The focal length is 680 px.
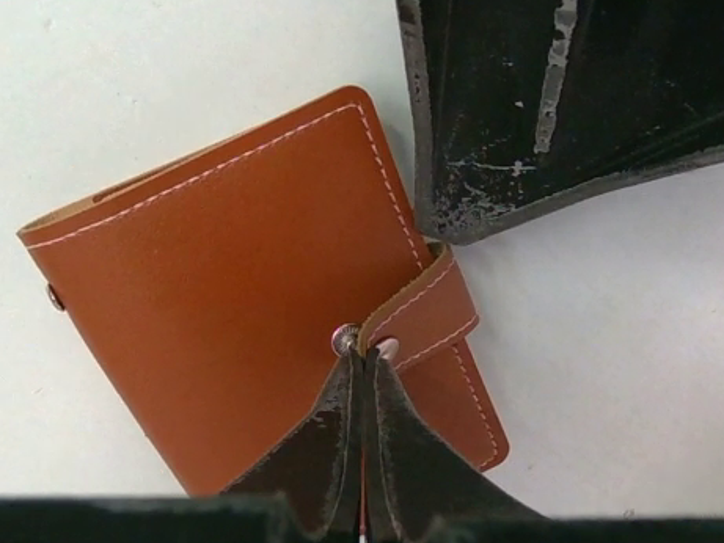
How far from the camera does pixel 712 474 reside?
224mm

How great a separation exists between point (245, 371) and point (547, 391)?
9.2 centimetres

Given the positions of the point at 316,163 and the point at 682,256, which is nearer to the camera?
the point at 316,163

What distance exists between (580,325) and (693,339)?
0.132ft

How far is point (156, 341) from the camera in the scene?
0.479 feet

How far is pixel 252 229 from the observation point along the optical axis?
0.14 meters

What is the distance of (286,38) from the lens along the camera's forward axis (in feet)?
0.48

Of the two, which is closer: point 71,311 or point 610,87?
point 610,87

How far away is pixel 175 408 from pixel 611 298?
121mm

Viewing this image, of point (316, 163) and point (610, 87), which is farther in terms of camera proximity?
point (316, 163)

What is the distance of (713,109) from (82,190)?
123mm

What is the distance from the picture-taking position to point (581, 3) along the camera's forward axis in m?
0.09

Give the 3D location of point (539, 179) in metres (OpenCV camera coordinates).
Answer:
(0.032, -0.017, 0.123)

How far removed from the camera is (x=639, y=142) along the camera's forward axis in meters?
0.11

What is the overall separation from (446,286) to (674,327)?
0.285 feet

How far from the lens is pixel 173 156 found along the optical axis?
0.15 meters

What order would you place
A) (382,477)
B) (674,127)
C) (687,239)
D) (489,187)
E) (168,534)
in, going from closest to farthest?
(168,534)
(382,477)
(674,127)
(489,187)
(687,239)

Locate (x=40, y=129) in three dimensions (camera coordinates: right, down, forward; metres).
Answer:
(-0.067, -0.030, 0.143)

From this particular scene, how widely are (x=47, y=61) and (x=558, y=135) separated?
0.10m

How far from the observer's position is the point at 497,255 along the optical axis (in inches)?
6.96

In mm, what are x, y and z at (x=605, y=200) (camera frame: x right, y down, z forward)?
(64, -19, 179)

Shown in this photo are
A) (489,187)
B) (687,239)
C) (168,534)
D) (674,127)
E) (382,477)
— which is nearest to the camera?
(168,534)

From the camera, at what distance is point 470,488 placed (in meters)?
0.08
